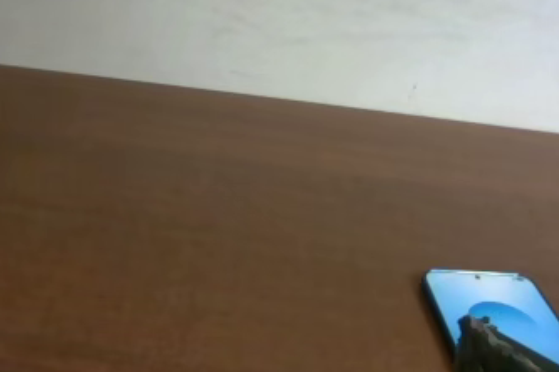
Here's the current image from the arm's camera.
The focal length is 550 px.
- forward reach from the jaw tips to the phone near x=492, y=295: 20.7 cm
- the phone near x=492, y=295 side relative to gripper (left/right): right
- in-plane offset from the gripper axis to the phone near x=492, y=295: 18.6 cm right / 16.4 cm down
